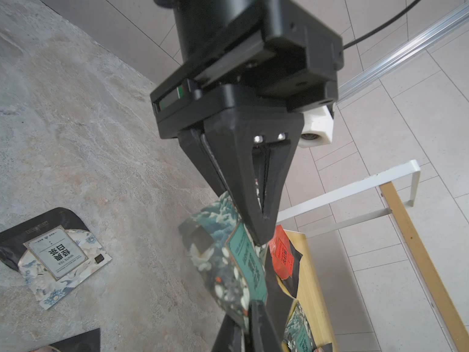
Q1. Determine the axial distance between the fingertips and the red-labelled sachet located at column 280, row 246.
A1. That'd be 18.9 cm.

Q2. Left/right offset of the red-labelled sachet located at column 280, row 246 with respect to the end effector?
A2. Close to 5.1 cm to the right.

